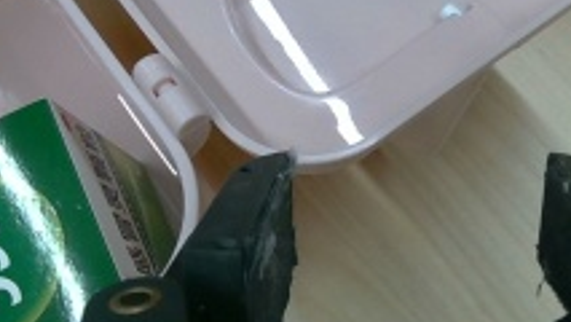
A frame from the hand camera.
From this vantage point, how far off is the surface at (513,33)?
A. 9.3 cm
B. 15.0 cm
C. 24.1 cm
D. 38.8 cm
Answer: B. 15.0 cm
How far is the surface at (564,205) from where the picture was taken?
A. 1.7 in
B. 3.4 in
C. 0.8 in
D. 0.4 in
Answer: B. 3.4 in
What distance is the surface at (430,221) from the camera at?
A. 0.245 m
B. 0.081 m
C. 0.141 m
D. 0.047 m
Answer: A. 0.245 m
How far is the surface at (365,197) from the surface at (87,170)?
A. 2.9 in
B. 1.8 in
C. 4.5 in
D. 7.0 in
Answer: C. 4.5 in
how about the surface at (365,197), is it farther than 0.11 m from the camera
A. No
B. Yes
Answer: B. Yes
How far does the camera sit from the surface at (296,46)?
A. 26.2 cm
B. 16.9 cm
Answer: B. 16.9 cm
